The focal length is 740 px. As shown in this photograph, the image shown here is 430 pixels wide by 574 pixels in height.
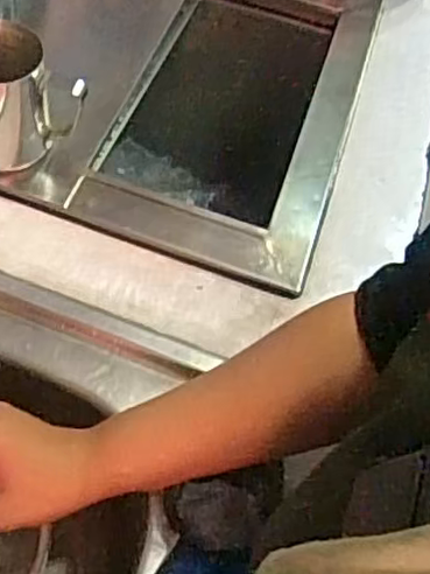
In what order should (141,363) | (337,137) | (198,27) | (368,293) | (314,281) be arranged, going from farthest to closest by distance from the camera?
(198,27) > (337,137) > (314,281) > (141,363) > (368,293)

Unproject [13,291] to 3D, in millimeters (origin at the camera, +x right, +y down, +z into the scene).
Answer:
(-160, 4, 581)

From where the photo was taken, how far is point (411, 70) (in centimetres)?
81.1

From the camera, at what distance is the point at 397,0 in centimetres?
87.1

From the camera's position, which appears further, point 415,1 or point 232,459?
point 415,1

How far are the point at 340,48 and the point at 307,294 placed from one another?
31.9 cm

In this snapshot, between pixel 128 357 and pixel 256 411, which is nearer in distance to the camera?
pixel 256 411

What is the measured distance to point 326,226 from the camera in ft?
2.174

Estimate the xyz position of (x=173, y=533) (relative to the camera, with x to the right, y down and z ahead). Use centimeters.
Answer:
(-2.9, 15.8, 50.9)

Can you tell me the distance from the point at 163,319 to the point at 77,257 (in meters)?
0.091

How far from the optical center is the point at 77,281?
60.2 centimetres

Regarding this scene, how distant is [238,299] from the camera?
2.031 ft

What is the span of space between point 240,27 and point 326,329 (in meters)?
0.511

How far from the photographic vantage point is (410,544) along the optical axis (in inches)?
10.71

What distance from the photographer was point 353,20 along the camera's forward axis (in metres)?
0.826

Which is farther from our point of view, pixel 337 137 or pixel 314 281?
pixel 337 137

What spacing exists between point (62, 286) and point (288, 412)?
21.6 centimetres

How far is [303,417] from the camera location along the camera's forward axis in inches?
19.07

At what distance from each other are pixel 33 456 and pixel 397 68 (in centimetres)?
56.6

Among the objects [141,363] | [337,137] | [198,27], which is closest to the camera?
[141,363]

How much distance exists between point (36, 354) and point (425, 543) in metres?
0.360

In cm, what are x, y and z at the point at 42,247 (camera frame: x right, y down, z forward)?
(-14.5, -3.2, 61.3)

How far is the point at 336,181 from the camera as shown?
27.30 inches
